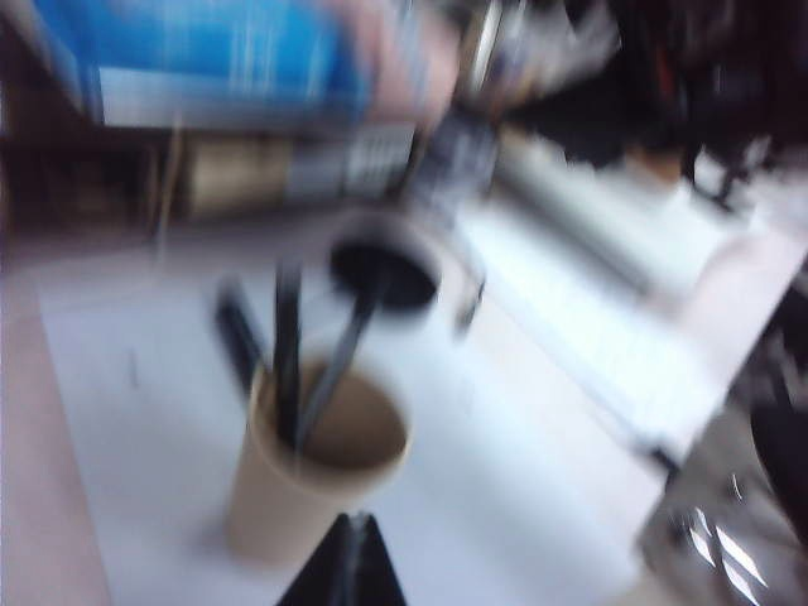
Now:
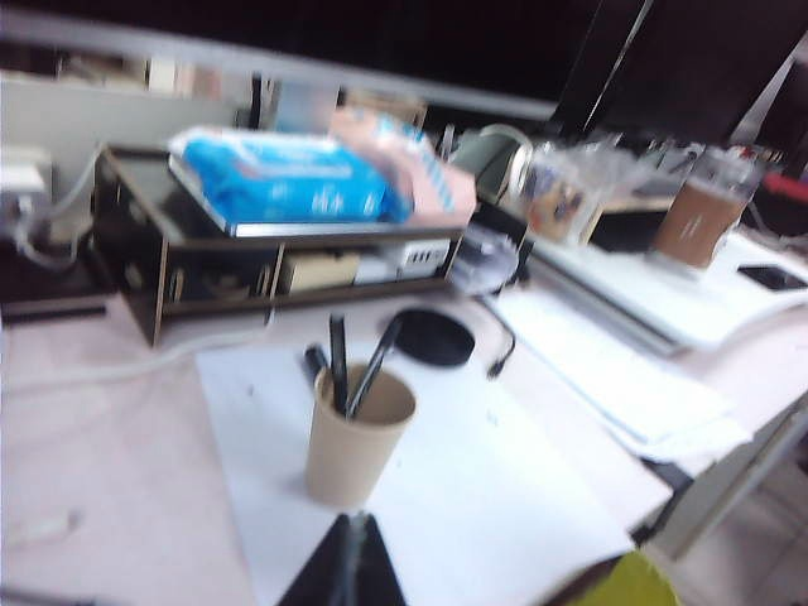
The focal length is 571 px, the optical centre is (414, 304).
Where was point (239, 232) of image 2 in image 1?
[109, 115]
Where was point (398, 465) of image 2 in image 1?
hidden
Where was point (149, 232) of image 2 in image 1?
out of view
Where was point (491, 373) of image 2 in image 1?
[459, 328]
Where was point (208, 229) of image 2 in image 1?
[53, 109]
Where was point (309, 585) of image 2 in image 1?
on the gripper
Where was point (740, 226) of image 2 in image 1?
hidden
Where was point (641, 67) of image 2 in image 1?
out of view
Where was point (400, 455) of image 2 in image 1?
hidden
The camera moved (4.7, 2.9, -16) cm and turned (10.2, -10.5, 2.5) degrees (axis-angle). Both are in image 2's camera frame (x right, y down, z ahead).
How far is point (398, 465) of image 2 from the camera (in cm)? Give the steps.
Same point in image 1: hidden, so can't triangulate
Estimated depth ≈ 48.3 cm
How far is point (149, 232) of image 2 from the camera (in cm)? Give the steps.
Same point in image 1: out of view, so can't triangulate
Estimated depth ≈ 48.5 cm
